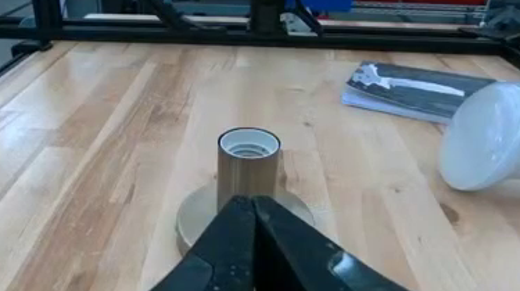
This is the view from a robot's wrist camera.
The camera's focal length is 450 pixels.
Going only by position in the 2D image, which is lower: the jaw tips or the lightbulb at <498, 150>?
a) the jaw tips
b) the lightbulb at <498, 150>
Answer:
a) the jaw tips
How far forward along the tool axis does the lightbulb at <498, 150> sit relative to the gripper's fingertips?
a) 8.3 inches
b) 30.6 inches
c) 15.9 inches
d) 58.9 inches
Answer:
a) 8.3 inches
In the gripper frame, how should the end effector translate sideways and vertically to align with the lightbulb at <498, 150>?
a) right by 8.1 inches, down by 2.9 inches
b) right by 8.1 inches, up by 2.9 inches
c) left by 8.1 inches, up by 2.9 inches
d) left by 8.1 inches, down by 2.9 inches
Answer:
a) right by 8.1 inches, down by 2.9 inches
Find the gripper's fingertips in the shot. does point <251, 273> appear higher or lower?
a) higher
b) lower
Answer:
b) lower
